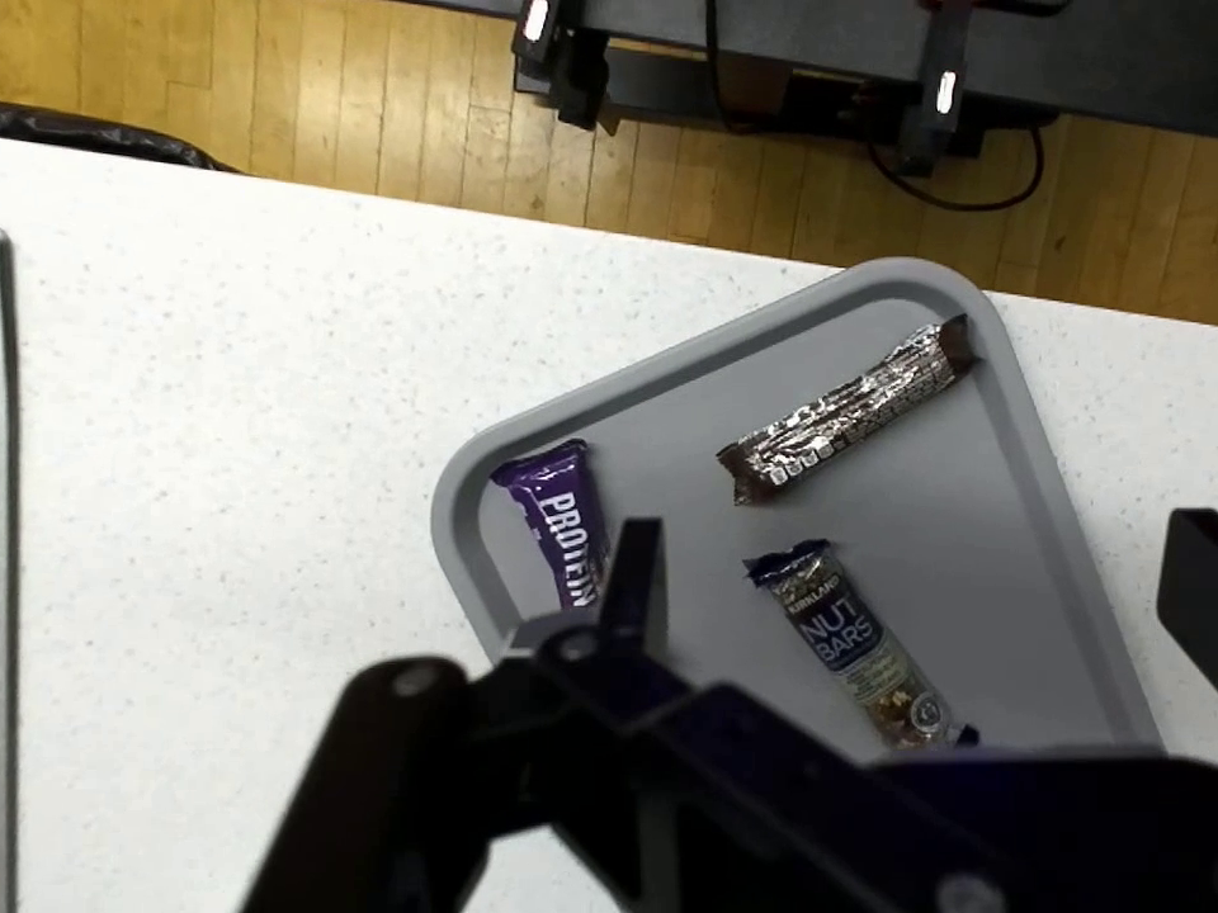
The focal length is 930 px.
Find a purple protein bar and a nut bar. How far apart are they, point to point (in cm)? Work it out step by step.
Purple protein bar: pixel (560, 519), depth ≈ 45.7 cm
Nut bar: pixel (854, 646), depth ≈ 47.5 cm
Gap across the image ≈ 16.2 cm
Depth gap = 47.5 − 45.7 = 1.8 cm
Total distance = √(gap across the image² + depth gap²) = √(16.2² + 1.8²) = 16.3 cm
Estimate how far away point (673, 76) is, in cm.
120.8
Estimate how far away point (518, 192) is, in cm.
127.2
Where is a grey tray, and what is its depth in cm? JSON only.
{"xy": [986, 559], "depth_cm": 48.5}
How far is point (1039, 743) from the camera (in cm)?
50.4
